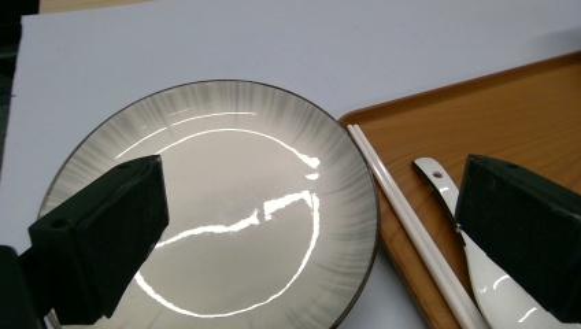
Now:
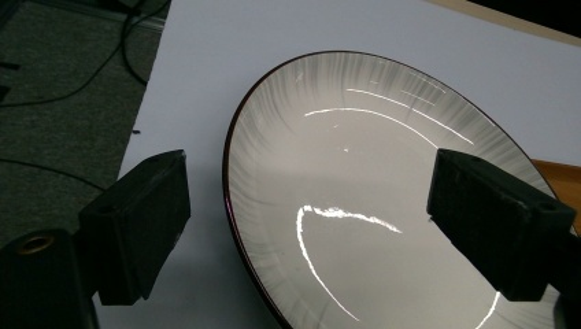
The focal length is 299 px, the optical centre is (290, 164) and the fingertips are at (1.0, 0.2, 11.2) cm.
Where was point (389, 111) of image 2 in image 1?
[218, 124]
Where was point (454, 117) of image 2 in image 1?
[272, 105]
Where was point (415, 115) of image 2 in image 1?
[243, 117]
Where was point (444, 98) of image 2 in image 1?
[257, 92]
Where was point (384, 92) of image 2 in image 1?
[206, 110]
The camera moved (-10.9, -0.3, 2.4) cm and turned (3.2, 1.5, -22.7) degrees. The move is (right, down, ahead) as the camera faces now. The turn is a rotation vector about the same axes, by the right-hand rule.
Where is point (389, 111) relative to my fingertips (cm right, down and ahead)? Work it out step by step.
In image 1: (218, 124)
Lens distortion: small
With the camera's turn undone = (218, 124) rotated by (-3.2, -1.5, 22.7) degrees = (228, 114)
Parallax in x = 228 − 389 = -161 px
Pixels from centre = 228 − 290 = -62 px
Depth = (focal length × move right − pixels from centre × move ahead) / parallax = (299 × (-10.9) − (-62) × 2.4) / (-161) = (-3259.1 − (-148.8)) / (-161) = -3110.3 / (-161) = 19.3 cm
Right of the camera = (x − centre x) × depth / focal length = (389 − 290) × 19.3 / 299 = 6.4 cm
Down from the camera = (y − centre y) × depth / focal length = (111 − 164) × 19.3 / 299 = -3.4 cm
From the fingertips = (right, down, depth) − fingertips = (6.4, -3.4, 19.3) − (1.0, 0.2, 11.2) = (5.4, -3.6, 8.1) cm
Between the fingers? no
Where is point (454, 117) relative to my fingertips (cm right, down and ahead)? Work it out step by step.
In image 1: (272, 105)
Lens distortion: small
With the camera's turn undone = (272, 105) rotated by (-3.2, -1.5, 22.7) degrees = (285, 118)
Parallax in x = 285 − 454 = -169 px
Pixels from centre = 285 − 290 = -5 px
Depth = (focal length × move right − pixels from centre × move ahead) / parallax = (299 × (-10.9) − (-5) × 2.4) / (-169) = (-3259.1 − (-12)) / (-169) = -3247.1 / (-169) = 19.2 cm
Right of the camera = (x − centre x) × depth / focal length = (454 − 290) × 19.2 / 299 = 10.5 cm
Down from the camera = (y − centre y) × depth / focal length = (117 − 164) × 19.2 / 299 = -3.0 cm
From the fingertips = (right, down, depth) − fingertips = (10.5, -3.0, 19.2) − (1.0, 0.2, 11.2) = (9.5, -3.2, 8.0) cm
Between the fingers? no
